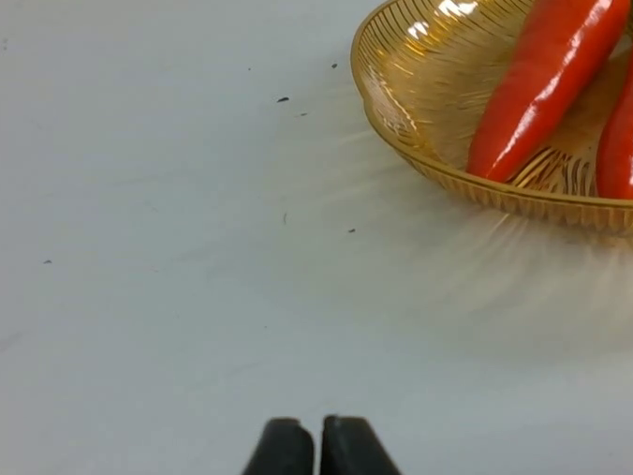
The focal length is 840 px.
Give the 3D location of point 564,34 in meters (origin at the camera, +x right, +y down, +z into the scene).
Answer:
(0.104, -0.085, 0.363)

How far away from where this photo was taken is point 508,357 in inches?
11.34

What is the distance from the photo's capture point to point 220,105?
1.489 feet

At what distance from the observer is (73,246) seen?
0.379 metres

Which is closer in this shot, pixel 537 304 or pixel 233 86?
pixel 537 304

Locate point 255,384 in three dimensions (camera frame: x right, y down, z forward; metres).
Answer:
(-0.022, 0.052, 0.298)

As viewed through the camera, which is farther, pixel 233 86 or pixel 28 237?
pixel 233 86

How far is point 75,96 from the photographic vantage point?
0.490m

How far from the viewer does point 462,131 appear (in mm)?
377

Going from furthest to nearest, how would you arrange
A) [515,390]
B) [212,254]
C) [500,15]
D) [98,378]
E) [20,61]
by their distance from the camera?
[20,61] > [500,15] > [212,254] > [98,378] > [515,390]

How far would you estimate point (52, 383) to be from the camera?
315 mm

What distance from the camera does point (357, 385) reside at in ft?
0.950

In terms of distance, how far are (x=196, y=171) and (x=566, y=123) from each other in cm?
17.2

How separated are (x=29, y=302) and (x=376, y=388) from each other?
6.25 inches

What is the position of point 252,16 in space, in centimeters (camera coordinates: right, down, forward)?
(-4.0, -13.7, 53.1)

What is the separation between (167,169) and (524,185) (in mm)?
172

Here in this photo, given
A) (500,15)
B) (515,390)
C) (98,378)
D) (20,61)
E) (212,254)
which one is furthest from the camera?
(20,61)

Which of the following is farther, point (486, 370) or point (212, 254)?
point (212, 254)

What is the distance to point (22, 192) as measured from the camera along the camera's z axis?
0.420 meters

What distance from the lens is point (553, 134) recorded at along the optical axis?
0.369 metres

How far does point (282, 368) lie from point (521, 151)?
0.131 m

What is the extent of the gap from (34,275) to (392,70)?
187mm

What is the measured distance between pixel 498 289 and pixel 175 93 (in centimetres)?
23.8
